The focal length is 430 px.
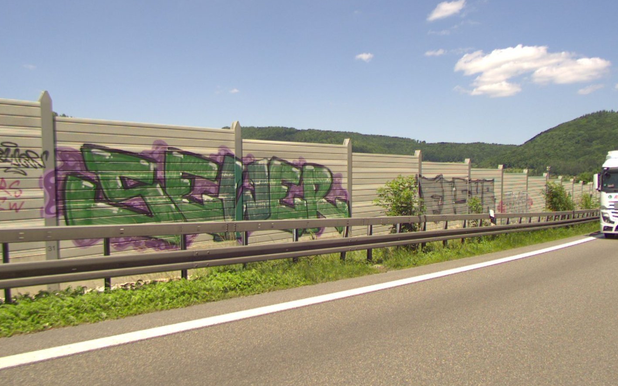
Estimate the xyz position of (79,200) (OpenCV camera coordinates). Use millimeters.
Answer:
(-4158, 128, 7542)

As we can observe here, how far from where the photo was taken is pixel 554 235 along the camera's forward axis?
19.6 m

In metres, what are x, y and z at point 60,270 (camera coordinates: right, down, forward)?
(-3.41, 1.02, 5.67)

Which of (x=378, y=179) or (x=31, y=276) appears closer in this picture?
(x=31, y=276)

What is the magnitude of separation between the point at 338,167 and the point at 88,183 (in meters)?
6.85

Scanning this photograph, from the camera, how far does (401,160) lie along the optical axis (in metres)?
14.8

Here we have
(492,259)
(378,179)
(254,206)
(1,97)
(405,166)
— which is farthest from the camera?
(405,166)

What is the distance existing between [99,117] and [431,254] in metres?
8.88

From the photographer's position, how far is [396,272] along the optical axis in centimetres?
968

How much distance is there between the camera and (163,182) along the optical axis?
866cm

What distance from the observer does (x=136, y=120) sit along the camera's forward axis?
812 centimetres

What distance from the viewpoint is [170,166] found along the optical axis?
8.80 metres

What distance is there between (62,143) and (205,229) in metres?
2.91

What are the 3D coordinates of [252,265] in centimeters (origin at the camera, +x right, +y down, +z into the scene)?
(-110, 135, 826)

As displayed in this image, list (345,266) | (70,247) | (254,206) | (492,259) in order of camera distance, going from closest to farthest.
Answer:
(70,247)
(345,266)
(254,206)
(492,259)

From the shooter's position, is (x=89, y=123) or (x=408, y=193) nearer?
(x=89, y=123)

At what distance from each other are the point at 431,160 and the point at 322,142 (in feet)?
19.5

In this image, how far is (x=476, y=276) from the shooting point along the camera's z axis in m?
9.14

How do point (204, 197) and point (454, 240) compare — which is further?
point (454, 240)

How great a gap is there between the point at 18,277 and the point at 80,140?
9.88 feet

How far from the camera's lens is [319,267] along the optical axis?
892 centimetres

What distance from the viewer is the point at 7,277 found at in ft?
17.1

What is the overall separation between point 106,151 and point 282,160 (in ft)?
14.4
